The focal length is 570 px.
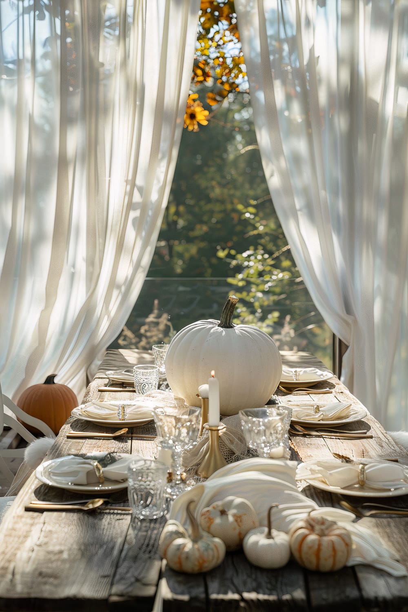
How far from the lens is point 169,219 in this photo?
548 cm

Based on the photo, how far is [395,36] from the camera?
254cm

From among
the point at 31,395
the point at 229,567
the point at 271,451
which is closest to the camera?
the point at 229,567

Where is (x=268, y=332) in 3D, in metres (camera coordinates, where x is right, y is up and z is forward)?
(0.35, -0.15, 3.09)

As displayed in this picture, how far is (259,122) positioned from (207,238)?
3.02m

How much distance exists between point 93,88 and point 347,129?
1.17 meters

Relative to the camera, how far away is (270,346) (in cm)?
164

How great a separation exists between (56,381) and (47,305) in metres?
0.34

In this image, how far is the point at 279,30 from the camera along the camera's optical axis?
2551 millimetres

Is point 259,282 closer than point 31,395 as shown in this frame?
No

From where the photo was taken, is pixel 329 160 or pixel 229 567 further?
pixel 329 160

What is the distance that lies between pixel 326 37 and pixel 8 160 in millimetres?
1536

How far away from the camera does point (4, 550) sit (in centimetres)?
88

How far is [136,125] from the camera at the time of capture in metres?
2.55

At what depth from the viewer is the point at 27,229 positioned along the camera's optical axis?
2541 millimetres

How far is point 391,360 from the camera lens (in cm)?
263

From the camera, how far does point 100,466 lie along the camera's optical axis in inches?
44.1

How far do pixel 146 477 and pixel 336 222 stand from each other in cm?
191

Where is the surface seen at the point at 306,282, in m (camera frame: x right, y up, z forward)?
(0.48, 0.11, 2.65)

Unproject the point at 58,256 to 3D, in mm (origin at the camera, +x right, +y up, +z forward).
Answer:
(-658, 222, 2559)

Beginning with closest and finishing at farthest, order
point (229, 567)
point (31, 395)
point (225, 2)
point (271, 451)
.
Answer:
1. point (229, 567)
2. point (271, 451)
3. point (31, 395)
4. point (225, 2)

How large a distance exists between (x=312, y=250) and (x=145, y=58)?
1151 millimetres

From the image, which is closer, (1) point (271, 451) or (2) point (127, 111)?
(1) point (271, 451)
